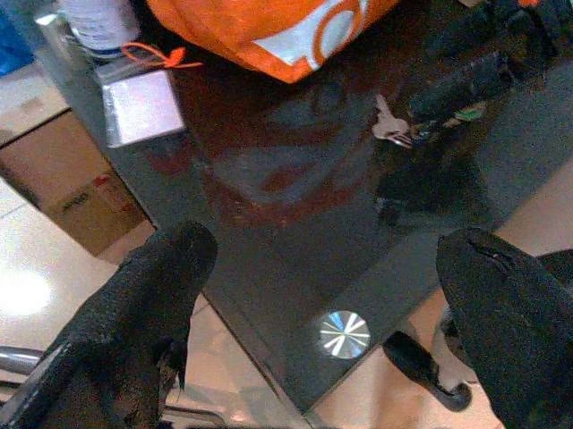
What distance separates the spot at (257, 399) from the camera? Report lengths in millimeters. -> 767
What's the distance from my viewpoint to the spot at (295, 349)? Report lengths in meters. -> 0.232
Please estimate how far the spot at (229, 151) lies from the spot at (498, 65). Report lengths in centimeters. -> 20.3
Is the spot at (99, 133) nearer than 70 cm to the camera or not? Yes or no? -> Yes
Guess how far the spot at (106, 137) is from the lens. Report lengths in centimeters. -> 31.3
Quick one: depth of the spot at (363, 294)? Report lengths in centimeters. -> 24.9
